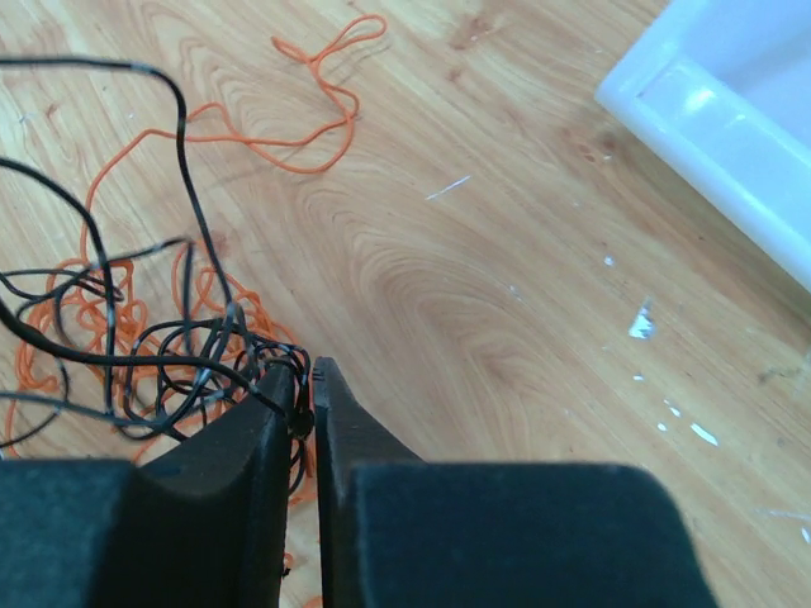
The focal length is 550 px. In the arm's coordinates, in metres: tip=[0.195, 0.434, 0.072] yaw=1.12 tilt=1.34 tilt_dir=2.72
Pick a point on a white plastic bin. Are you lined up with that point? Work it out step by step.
White plastic bin: pixel (778, 82)
Going straight down, the gripper lands at: (330, 425)
Error right in the image ≈ 0.200 m
Error up in the image ≈ 0.143 m
Image right, in the arm's axes = (cos(yaw), sin(yaw)) = (cos(1.12), sin(1.12)) = (0.436, 0.900)
Image up, in the arm's axes = (-sin(yaw), cos(yaw)) = (-0.900, 0.436)
Move = error right * image right + error up * image up = 0.200 * (0.436, 0.900) + 0.143 * (-0.900, 0.436) = (-0.041, 0.242) m
Target = tip + move = (0.195, 0.434) + (-0.041, 0.242) = (0.154, 0.676) m
Distance to move = sqrt((-0.041)^2 + 0.242^2) = 0.245 m
Lined up (within 0.02 m)? 0.245 >= 0.02, so no
